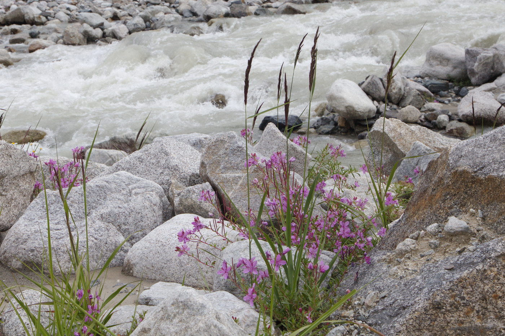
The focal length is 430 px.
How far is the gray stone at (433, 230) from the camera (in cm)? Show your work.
Edge pixels: (427, 231), (439, 225)
Real span ≈ 7.0 cm
Span in the image = √((439 - 427)² + (231 - 225)²) = 13 px
Distance = focal length · real span / span in the image = 430 · 7.0 / 13 = 231.5 cm
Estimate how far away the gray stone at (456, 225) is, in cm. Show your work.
Edge pixels: (447, 221), (472, 233)
Real span ≈ 13.5 cm
Span in the image = √((472 - 447)² + (233 - 221)²) = 28 px
Distance = focal length · real span / span in the image = 430 · 13.5 / 28 = 207.3 cm
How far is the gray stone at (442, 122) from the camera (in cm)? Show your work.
Edge pixels: (442, 114), (442, 129)
Real span ≈ 34.0 cm
Span in the image = 129 - 114 = 15 px
Distance = focal length · real span / span in the image = 430 · 34.0 / 15 = 974.7 cm
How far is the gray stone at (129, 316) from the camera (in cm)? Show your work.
Edge pixels: (145, 305), (116, 335)
Real span ≈ 22.7 cm
Span in the image = √((145 - 116)² + (335 - 305)²) = 42 px
Distance = focal length · real span / span in the image = 430 · 22.7 / 42 = 232.4 cm
